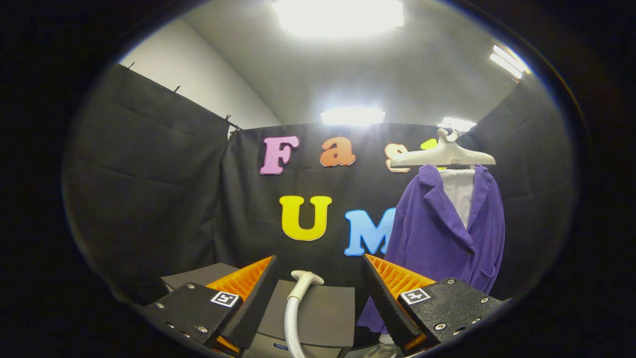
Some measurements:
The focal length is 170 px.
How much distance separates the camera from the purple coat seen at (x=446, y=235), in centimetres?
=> 31.3 centimetres
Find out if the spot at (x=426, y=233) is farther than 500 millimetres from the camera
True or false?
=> false
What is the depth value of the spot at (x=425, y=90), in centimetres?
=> 188.7 centimetres
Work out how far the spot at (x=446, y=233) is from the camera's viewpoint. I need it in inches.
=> 12.4 inches
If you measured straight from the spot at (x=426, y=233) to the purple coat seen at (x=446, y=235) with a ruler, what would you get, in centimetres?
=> 6.0 centimetres
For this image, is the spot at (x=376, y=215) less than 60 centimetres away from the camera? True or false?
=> false
